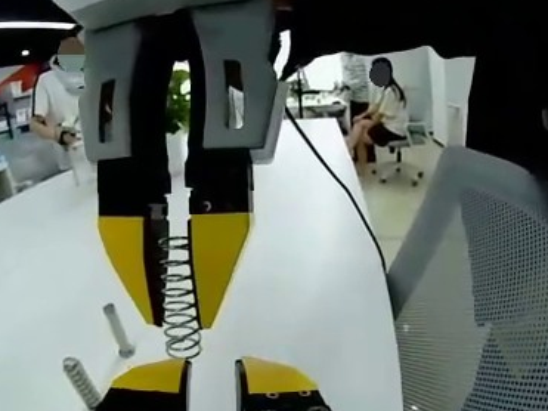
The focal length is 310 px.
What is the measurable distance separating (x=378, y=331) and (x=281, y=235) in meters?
0.231

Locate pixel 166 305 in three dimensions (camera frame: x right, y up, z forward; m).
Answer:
(-0.043, -0.041, 0.117)

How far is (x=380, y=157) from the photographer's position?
3.668 metres

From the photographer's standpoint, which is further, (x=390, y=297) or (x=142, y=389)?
(x=390, y=297)

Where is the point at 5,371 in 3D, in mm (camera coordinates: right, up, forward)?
(-266, -174, 196)

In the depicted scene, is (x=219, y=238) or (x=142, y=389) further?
(x=219, y=238)

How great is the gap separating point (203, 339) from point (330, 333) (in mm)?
121

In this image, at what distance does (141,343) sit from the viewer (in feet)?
0.864

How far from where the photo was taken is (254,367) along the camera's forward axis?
0.322 ft

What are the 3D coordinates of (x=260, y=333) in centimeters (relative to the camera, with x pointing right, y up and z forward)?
(-1.0, -12.1, 28.1)

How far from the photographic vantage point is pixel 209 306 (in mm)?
111

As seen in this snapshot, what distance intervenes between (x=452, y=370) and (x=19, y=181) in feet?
10.197

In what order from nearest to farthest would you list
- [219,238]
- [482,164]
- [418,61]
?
1. [219,238]
2. [482,164]
3. [418,61]

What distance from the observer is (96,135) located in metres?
0.108

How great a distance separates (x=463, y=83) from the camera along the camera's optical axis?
9.518ft

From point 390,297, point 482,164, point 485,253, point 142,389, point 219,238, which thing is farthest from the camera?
point 390,297

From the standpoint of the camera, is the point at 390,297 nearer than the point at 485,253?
No

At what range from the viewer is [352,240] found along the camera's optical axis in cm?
43.7

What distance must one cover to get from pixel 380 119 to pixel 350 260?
9.242 ft

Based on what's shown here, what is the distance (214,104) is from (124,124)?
0.119 ft

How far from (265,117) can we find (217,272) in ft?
0.190

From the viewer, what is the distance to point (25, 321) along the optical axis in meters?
0.276

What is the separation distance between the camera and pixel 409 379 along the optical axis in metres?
0.223
